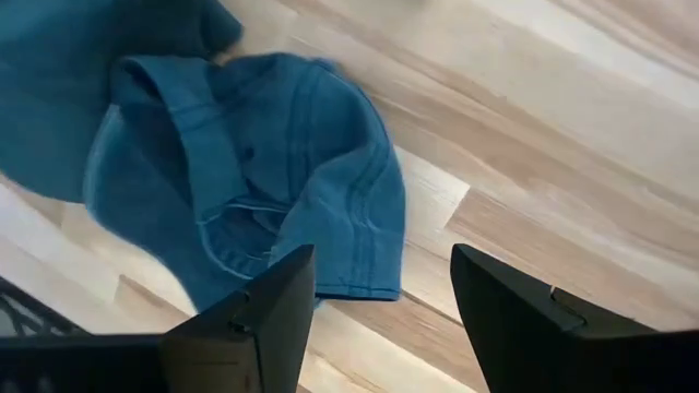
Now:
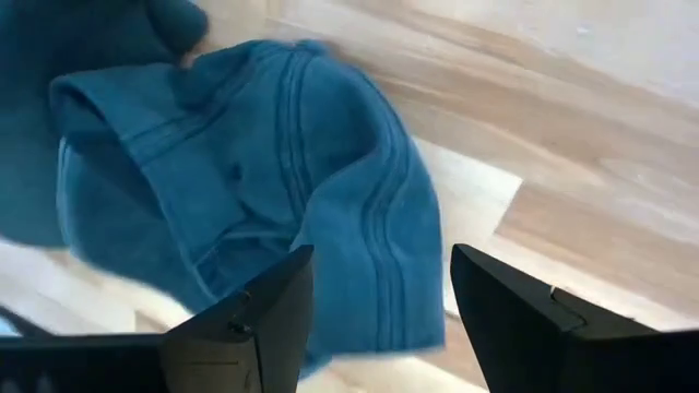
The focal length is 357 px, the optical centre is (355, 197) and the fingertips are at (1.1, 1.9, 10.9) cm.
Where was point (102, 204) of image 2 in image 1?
[126, 167]
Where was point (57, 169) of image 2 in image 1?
[97, 132]
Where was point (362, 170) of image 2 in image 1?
[352, 158]
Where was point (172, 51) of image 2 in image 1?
[208, 50]
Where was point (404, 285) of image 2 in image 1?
[374, 248]
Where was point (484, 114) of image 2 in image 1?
[447, 133]
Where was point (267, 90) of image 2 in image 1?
[286, 90]
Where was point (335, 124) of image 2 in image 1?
[335, 125]
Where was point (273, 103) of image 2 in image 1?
[290, 101]
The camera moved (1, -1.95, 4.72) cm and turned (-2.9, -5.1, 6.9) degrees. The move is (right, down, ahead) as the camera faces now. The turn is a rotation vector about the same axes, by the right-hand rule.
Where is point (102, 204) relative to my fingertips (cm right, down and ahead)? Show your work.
Match in image 1: (126, 167)
Lens distortion: small
With the camera's turn undone = (126, 167) rotated by (2.9, 5.1, -6.9) degrees = (165, 175)
Shift in x = 165 - 102 = 63 px
Pixels from centre = 165 - 355 = -190 px
Depth = (focal length * move right - pixels from centre * move ahead) / shift = (357 * 1 - (-190) * 4.72) / 63 = (357 - (-896.8)) / 63 = 1253.8 / 63 = 19.9 cm
Right of the camera ~ -14.4 cm
Down from the camera ~ 0.4 cm
Offset = (right, down, depth) - fingertips = (-14.4, 0.4, 19.9) - (1.1, 1.9, 10.9) = (-15.5, -1.5, 9.0) cm
Between the fingers? no
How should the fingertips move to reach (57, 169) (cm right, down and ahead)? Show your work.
Match in image 1: (97, 132)
Lens distortion: small
With the camera's turn undone = (97, 132) rotated by (2.9, 5.1, -6.9) degrees = (134, 146)
Shift in x = 134 - 57 = 77 px
Pixels from centre = 134 - 355 = -221 px
Depth = (focal length * move right - pixels from centre * move ahead) / shift = (357 * 1 - (-221) * 4.72) / 77 = (357 - (-1043.12)) / 77 = 1400.12 / 77 = 18.2 cm
Right of the camera ~ -15.5 cm
Down from the camera ~ -1.5 cm
Offset = (right, down, depth) - fingertips = (-15.5, -1.5, 18.2) - (1.1, 1.9, 10.9) = (-16.6, -3.4, 7.3) cm
Between the fingers? no
